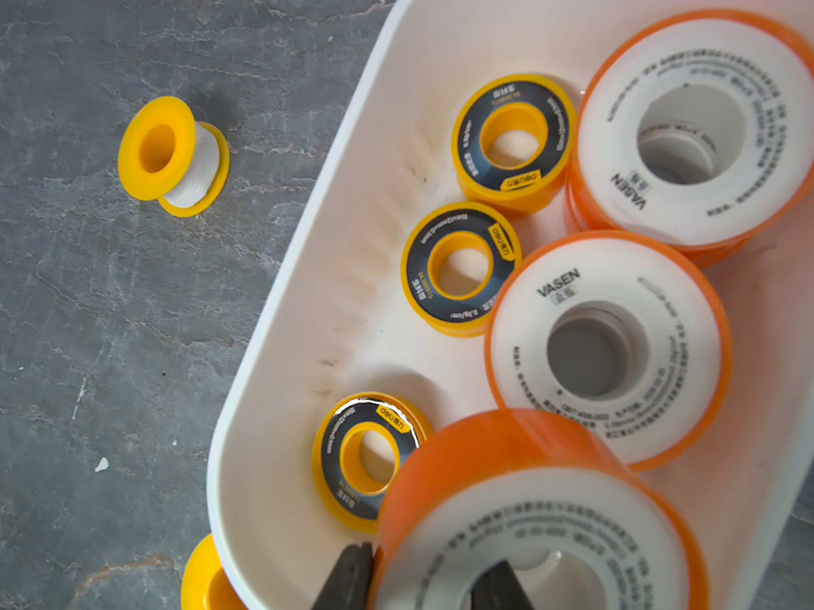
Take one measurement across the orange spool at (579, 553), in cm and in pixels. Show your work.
True size ≈ 6.4 cm
Edge pixels: (378, 553), (700, 553)
Apparent size = 700 − 378 = 322 px
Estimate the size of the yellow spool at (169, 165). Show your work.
True size ≈ 4.7 cm
Edge pixels: (153, 199), (194, 119)
Apparent size = √((194 − 153)² + (199 − 119)²) = 90 px
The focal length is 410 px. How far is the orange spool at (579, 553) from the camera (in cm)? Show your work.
Depth = focal length × true size ÷ apparent size = 410 × 6.4 ÷ 322 = 8.1 cm
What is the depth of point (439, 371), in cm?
19.2
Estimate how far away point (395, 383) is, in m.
0.197
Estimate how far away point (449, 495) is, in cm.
7.4
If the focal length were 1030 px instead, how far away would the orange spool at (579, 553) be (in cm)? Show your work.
Depth = focal length × true size ÷ apparent size = 1030 × 6.4 ÷ 322 = 20.5 cm
